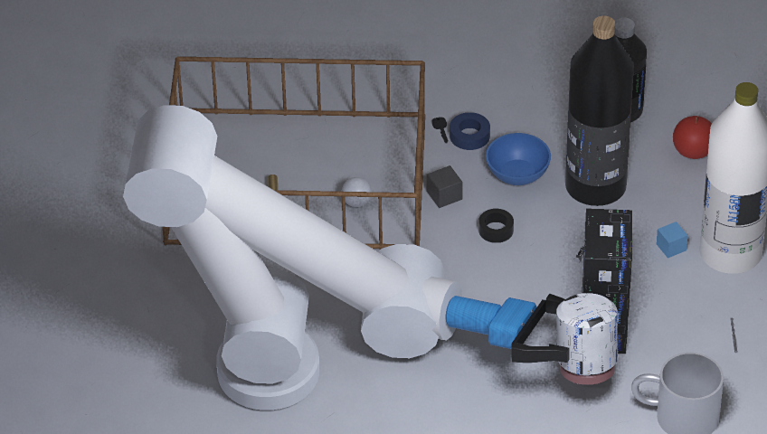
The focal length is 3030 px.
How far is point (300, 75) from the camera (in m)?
4.512
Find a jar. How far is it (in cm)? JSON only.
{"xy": [588, 337], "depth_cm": 394.9}
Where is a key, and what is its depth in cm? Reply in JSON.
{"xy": [440, 126], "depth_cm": 442.7}
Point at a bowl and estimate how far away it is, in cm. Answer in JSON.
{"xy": [518, 158], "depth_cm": 437.6}
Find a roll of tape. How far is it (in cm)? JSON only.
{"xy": [469, 138], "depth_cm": 438.6}
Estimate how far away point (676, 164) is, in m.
4.370
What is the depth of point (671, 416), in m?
3.988
